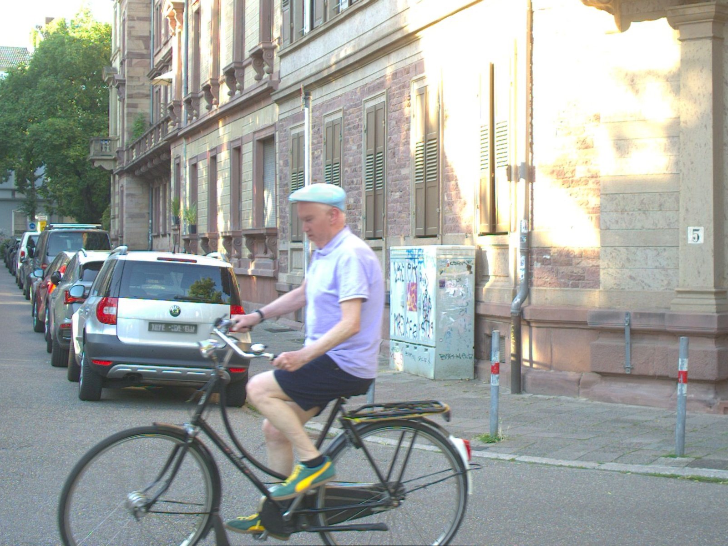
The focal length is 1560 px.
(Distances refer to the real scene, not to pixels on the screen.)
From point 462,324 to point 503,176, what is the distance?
1826 millimetres

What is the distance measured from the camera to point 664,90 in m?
15.9

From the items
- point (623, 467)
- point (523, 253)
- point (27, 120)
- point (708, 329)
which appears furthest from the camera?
point (27, 120)

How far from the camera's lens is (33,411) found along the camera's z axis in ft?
48.9

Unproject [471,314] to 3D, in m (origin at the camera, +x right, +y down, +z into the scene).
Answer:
(1.29, 0.49, 18.71)

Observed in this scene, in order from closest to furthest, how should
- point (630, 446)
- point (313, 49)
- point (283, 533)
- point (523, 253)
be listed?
point (283, 533) → point (630, 446) → point (523, 253) → point (313, 49)

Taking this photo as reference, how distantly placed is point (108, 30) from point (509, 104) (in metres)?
61.7

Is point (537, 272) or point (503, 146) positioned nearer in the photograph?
point (537, 272)

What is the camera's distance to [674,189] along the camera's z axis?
15.9 metres

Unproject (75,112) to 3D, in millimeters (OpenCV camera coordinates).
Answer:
(-14282, -7883, 76961)

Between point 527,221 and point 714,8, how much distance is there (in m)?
3.52

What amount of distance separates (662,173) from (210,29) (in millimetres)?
28503

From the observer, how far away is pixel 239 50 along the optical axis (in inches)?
1471

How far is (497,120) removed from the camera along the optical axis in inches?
725

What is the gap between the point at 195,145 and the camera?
44933 mm

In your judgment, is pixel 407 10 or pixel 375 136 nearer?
pixel 407 10

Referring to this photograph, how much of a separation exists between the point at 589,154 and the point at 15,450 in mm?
7408

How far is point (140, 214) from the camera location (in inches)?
2519

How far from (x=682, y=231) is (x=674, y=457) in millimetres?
3756

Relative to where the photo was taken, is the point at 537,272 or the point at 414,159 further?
the point at 414,159

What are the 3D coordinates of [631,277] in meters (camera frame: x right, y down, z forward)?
(2.78, 0.05, 16.25)

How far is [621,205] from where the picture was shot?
16.3 metres

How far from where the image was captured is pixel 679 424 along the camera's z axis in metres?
14.7
